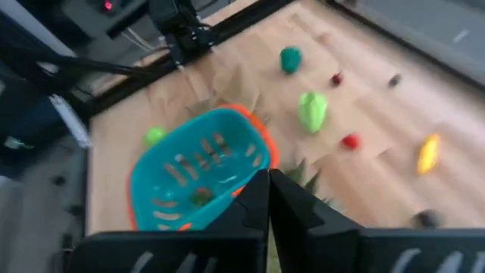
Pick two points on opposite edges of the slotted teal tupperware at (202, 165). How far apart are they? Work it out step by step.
Actual size ≈ 22.5 cm
Edges: (134, 226), (250, 124)
Apparent size = √((250 − 134)² + (226 − 124)²) = 154 px
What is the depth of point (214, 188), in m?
0.447
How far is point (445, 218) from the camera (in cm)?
31.3
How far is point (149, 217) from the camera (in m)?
0.383
